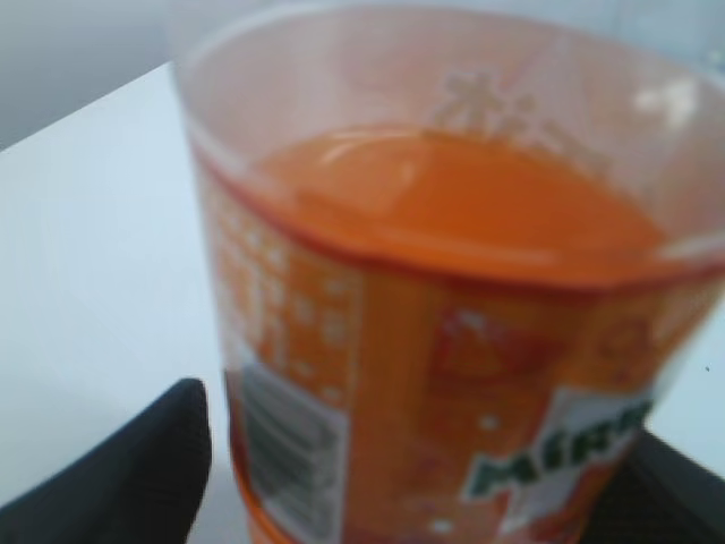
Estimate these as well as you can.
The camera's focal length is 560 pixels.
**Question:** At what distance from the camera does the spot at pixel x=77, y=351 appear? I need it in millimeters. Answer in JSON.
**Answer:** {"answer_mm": 222}

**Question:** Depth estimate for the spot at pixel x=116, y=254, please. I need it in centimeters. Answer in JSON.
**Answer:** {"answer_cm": 26.8}

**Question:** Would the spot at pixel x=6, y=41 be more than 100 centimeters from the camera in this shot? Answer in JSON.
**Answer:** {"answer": false}

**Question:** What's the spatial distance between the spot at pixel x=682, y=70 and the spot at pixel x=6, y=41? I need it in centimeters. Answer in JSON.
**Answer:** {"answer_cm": 53.3}

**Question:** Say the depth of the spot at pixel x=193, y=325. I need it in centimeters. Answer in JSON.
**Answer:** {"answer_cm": 23.6}

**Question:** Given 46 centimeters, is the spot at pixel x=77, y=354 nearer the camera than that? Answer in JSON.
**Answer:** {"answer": true}

